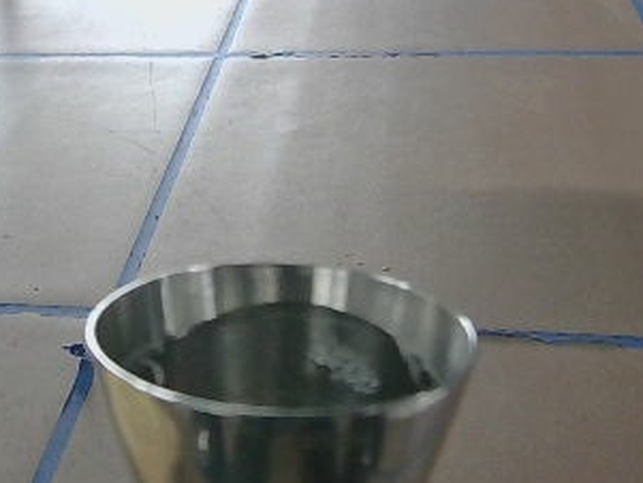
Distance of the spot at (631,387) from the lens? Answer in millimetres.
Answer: That's 558 millimetres.
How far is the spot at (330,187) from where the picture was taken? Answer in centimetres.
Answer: Somewhere near 73.8 centimetres.
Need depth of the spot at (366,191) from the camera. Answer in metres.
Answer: I'd say 0.731 metres.
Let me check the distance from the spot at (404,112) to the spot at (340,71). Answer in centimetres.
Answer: The distance is about 10.2 centimetres.
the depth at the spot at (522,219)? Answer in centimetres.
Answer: The depth is 69.6 centimetres.
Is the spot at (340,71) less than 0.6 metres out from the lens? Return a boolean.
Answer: False
